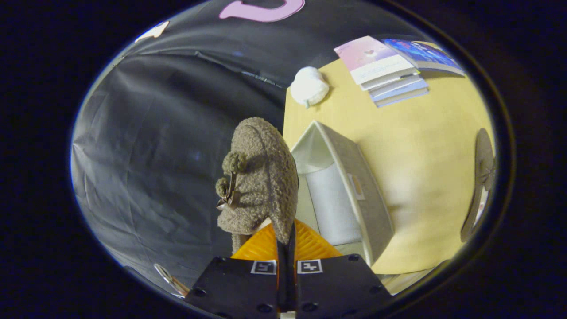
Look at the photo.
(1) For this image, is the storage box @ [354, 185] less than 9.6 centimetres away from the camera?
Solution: No
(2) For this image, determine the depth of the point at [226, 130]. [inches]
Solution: Depth: 22.4 inches.
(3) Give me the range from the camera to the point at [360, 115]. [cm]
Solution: Roughly 33.7 centimetres.
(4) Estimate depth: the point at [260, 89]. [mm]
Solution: Around 705 millimetres.
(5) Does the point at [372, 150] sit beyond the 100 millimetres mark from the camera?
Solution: Yes
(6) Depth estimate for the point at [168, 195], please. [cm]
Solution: 38.9 centimetres.
